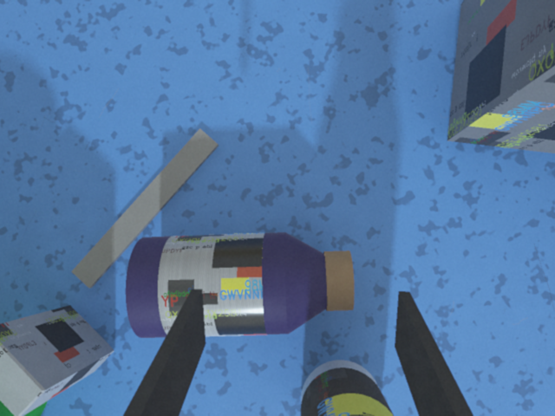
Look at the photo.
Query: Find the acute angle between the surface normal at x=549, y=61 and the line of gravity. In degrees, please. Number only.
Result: 90
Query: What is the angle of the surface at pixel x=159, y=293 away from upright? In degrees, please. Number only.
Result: 87
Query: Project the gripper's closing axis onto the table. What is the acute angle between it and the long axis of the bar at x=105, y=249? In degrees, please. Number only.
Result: 49
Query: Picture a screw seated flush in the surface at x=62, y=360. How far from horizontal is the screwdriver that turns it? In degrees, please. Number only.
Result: 0
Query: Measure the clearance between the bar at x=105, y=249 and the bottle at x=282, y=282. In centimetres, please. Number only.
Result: 1.6
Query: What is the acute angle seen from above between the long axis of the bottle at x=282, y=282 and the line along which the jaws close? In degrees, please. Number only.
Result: 2
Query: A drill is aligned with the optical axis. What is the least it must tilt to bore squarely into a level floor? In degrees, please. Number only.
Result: 6
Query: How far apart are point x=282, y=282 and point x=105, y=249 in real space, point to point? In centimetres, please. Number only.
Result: 11.5
